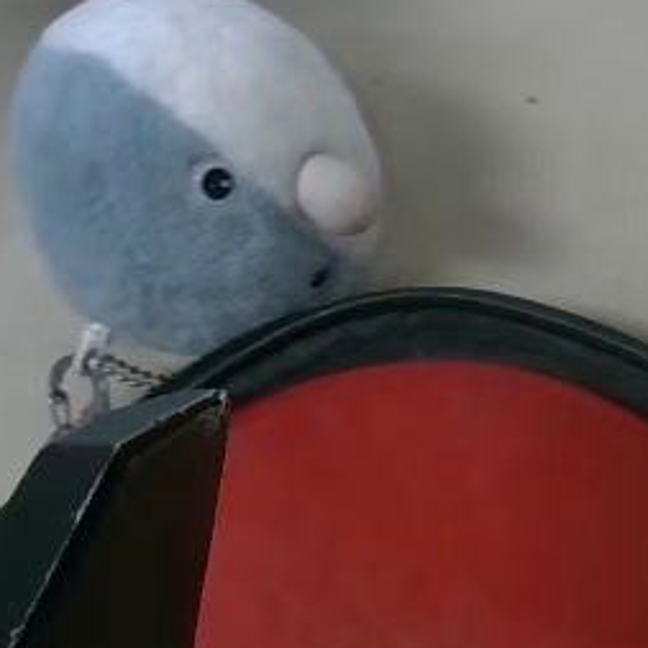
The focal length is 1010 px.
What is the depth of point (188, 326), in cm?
19.5
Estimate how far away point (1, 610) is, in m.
0.062
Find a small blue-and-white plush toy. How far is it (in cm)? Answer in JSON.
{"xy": [190, 142], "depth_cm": 18.0}
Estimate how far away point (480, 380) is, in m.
0.190
